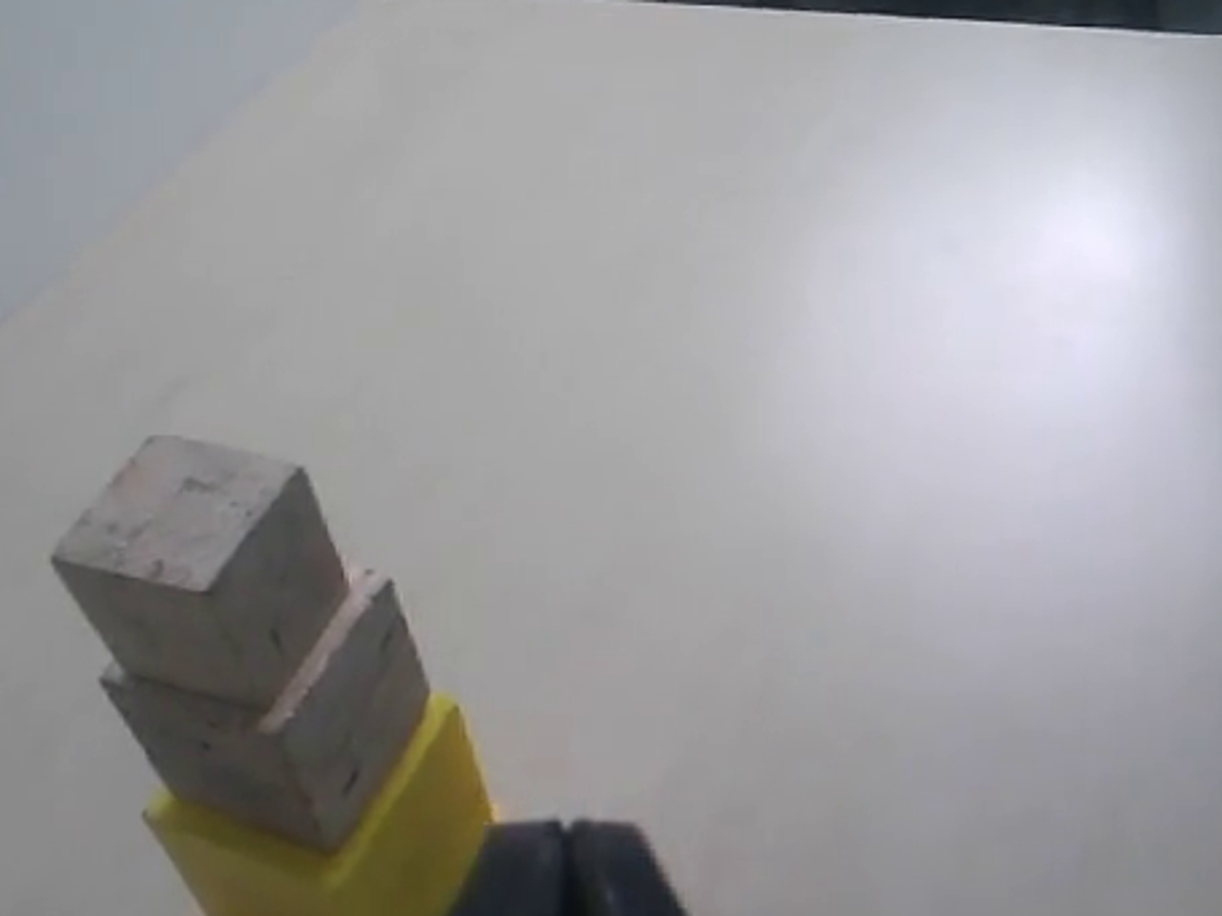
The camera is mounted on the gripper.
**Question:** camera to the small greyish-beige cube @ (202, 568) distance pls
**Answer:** About 260 mm

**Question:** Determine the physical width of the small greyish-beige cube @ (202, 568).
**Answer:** About 54 mm

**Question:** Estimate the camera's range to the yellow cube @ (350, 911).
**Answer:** About 319 mm

